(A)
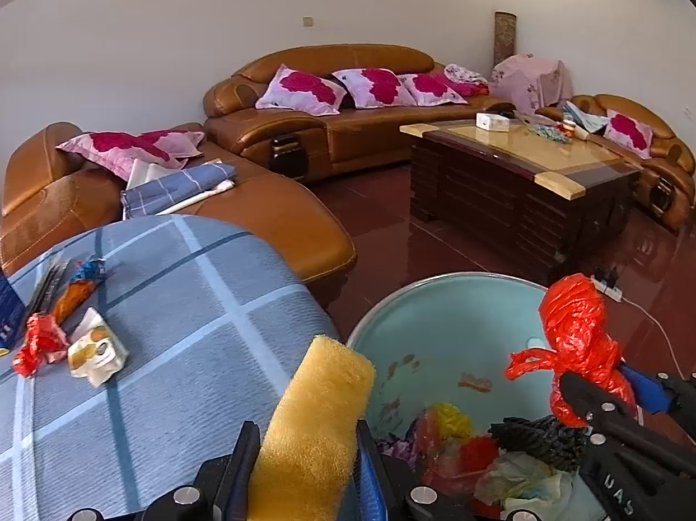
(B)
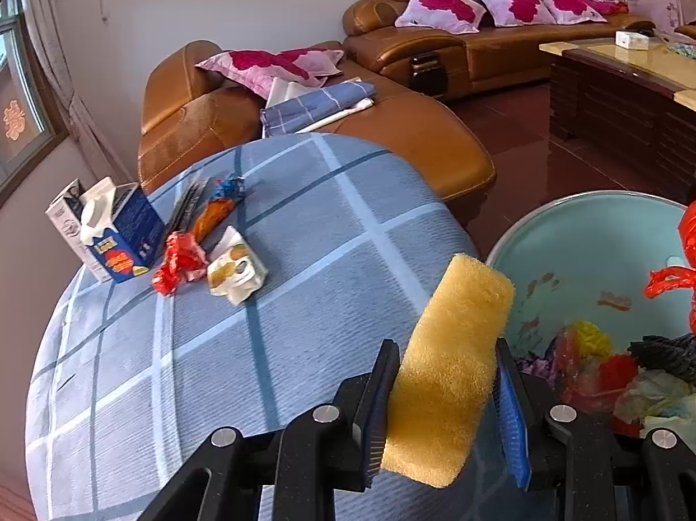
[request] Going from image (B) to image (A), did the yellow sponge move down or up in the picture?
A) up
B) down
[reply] B
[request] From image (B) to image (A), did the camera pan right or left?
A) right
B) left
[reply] A
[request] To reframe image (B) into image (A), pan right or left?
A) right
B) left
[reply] A
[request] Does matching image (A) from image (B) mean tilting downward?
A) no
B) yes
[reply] A
